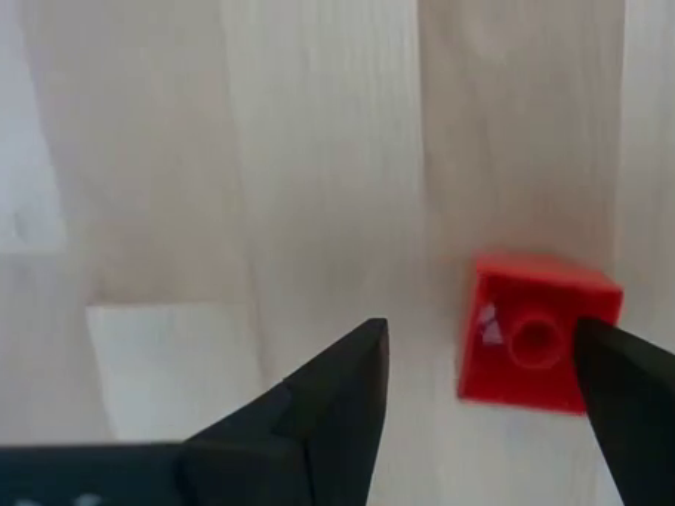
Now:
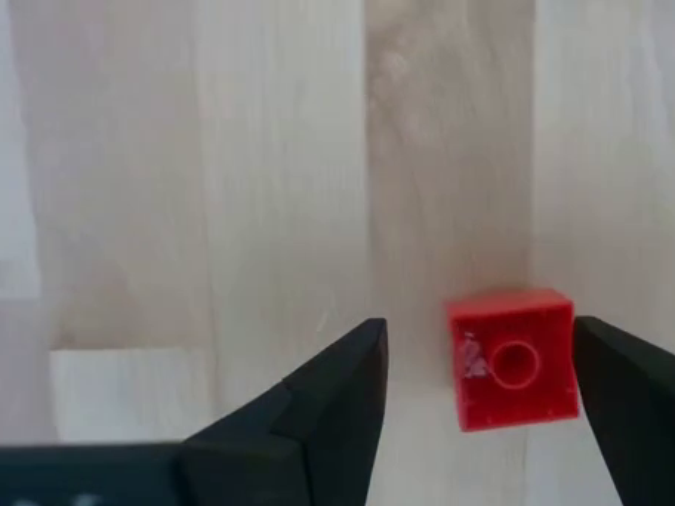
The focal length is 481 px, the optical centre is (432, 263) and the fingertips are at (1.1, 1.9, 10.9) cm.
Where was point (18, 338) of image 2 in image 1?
[52, 293]
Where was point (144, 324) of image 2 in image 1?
[177, 278]
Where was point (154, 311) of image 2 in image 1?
[188, 264]
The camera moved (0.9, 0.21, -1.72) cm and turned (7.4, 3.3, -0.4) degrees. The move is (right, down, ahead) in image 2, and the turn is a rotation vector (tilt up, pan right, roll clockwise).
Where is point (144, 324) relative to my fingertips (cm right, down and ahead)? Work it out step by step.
Match in image 1: (177, 278)
Lens distortion: small
With the camera's turn undone = (177, 278) rotated by (-7.4, -3.3, 0.4) degrees = (136, 340)
Parallax in y = 340 − 324 = 16 px
Pixels from centre = 340 − 263 = 77 px
Depth = (focal length × move down − pixels from centre × move ahead) / parallax = (481 × 0.21 − 77 × (-1.72)) / 16 = (101.01 − (-132.44)) / 16 = 233.45 / 16 = 14.6 cm
Right of the camera = (x − centre x) × depth / focal length = (144 − 432) × 14.6 / 481 = -8.7 cm
Down from the camera = (y − centre y) × depth / focal length = (324 − 263) × 14.6 / 481 = 1.9 cm
From the fingertips = (right, down, depth) − fingertips = (-8.7, 1.9, 14.6) − (1.1, 1.9, 10.9) = (-9.8, 0.0, 3.7) cm
Is that point where the fingertips would close? no
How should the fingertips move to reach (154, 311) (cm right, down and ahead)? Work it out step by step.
Match in image 1: (188, 264)
Lens distortion: small
With the camera's turn undone = (188, 264) rotated by (-7.4, -3.3, 0.4) degrees = (150, 326)
Parallax in y = 326 − 311 = 15 px
Pixels from centre = 326 − 263 = 63 px
Depth = (focal length × move down − pixels from centre × move ahead) / parallax = (481 × 0.21 − 63 × (-1.72)) / 15 = (101.01 − (-108.36)) / 15 = 209.37 / 15 = 14.0 cm
Right of the camera = (x − centre x) × depth / focal length = (154 − 432) × 14.0 / 481 = -8.1 cm
Down from the camera = (y − centre y) × depth / focal length = (311 − 263) × 14.0 / 481 = 1.4 cm
From the fingertips = (right, down, depth) − fingertips = (-8.1, 1.4, 14.0) − (1.1, 1.9, 10.9) = (-9.2, -0.5, 3.1) cm
Is that point where the fingertips would close? no
